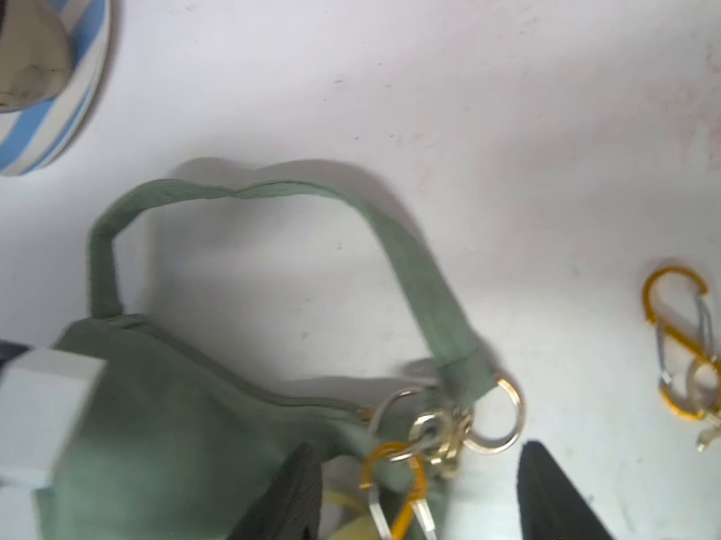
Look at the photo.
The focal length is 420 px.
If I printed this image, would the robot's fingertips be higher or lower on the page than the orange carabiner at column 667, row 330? Lower.
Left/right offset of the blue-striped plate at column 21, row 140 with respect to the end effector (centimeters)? 34.3 centimeters left.
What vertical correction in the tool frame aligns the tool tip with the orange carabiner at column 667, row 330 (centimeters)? 2.0 centimeters down.
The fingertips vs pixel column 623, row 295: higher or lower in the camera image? Lower.
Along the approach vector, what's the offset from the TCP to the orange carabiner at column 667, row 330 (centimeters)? About 6.8 centimeters.
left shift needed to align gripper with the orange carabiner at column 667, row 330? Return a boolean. False
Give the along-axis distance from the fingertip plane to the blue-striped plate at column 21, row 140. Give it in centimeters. About 28.8 centimeters.
